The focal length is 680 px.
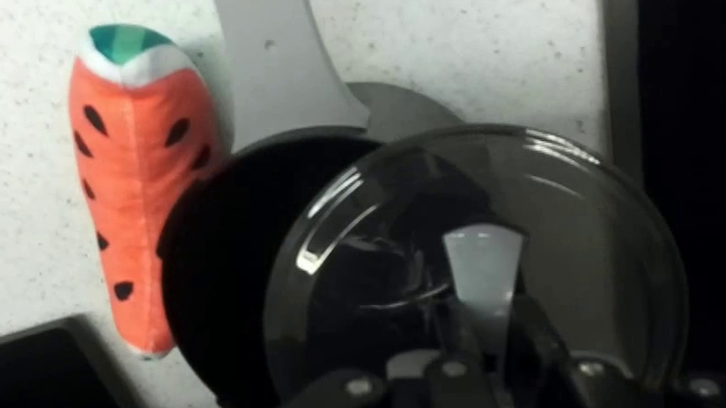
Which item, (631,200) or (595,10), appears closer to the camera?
(631,200)

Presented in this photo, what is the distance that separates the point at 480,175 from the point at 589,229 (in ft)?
0.096

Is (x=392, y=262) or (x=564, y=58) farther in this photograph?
(x=564, y=58)

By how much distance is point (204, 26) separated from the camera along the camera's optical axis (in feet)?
0.816

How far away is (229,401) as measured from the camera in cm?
22.6

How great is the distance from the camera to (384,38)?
0.244 metres

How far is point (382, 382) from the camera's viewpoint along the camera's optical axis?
11.9cm

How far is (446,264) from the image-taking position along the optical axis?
16.4 cm

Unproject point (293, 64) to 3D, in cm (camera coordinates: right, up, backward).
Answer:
(-1.8, 3.6, -18.1)

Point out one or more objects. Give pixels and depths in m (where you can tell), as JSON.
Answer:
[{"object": "clear glass lid", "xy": [371, 281]}, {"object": "grey handle", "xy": [486, 266], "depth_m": 0.158}, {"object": "black pot", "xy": [215, 263], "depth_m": 0.213}]

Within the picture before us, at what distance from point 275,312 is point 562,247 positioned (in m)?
0.073

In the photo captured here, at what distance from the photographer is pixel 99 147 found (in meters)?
0.212

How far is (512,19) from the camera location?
0.236m

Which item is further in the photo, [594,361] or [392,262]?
[392,262]

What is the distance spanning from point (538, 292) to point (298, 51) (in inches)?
3.41

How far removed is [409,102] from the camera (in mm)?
234

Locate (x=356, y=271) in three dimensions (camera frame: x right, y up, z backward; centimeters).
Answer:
(-0.2, -1.7, -16.7)

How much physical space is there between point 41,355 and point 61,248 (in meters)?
0.057
